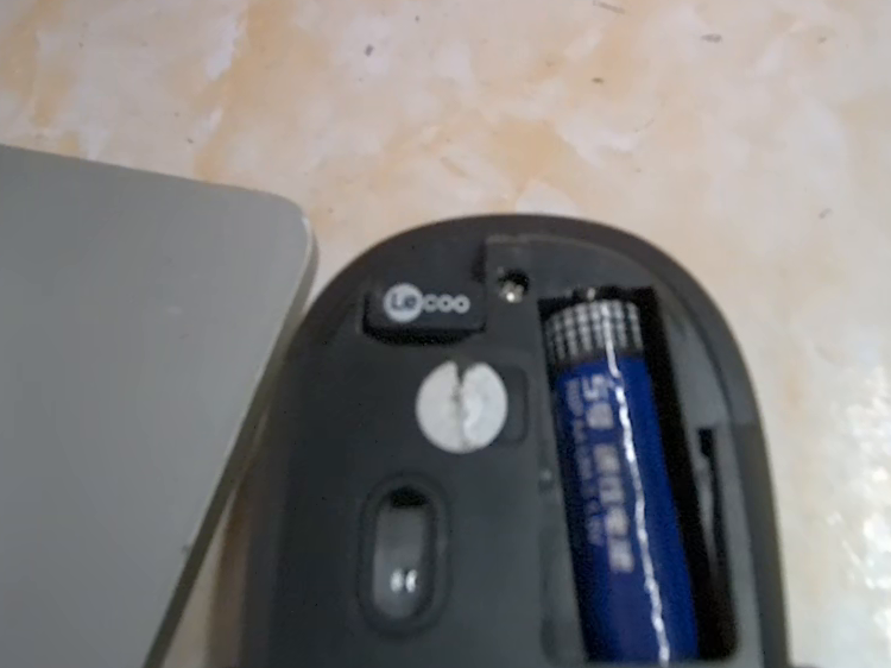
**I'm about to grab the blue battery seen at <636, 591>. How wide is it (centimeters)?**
1.1 centimeters or so.

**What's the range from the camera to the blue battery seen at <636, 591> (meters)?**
About 0.081 meters.

